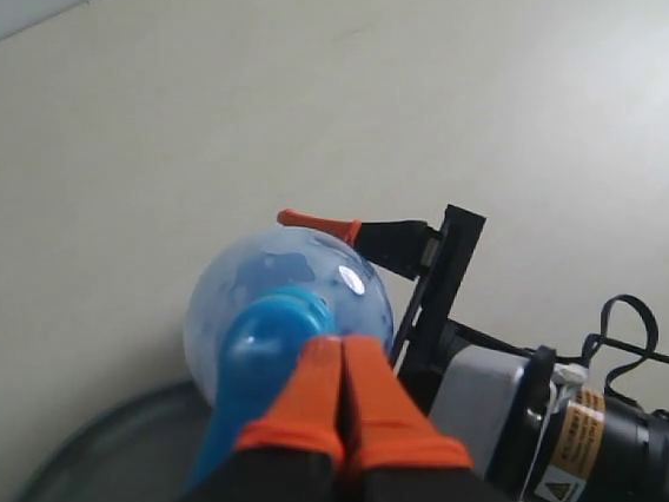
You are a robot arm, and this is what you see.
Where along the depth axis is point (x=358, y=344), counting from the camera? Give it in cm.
roughly 11.3 centimeters
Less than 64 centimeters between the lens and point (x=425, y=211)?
yes
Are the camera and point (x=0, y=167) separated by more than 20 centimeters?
yes
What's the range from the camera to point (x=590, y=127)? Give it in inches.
roughly 20.3 inches
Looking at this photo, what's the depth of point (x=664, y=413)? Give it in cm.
roughly 26.0 centimeters
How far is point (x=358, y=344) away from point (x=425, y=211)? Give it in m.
roughly 0.353 meters
